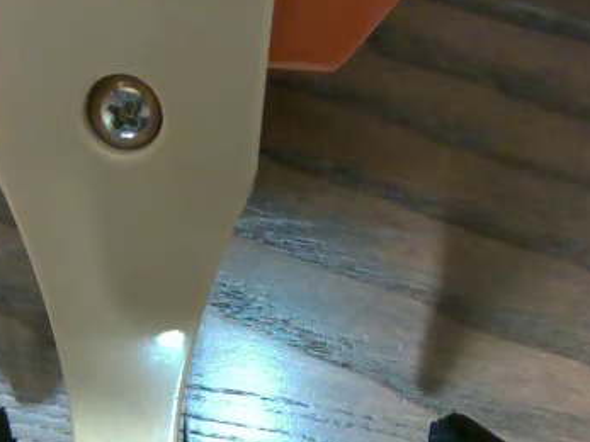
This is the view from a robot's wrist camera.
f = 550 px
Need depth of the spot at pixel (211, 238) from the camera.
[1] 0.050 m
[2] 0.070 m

2

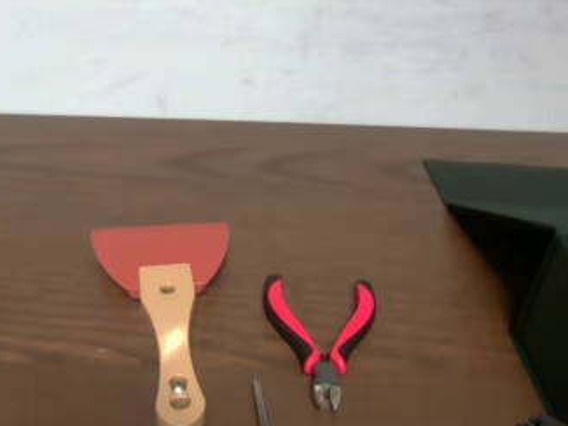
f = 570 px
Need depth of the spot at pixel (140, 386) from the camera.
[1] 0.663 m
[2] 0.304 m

2

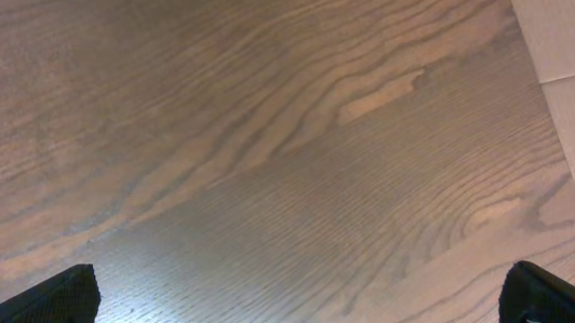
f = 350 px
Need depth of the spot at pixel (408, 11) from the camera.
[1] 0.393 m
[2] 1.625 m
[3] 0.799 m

1

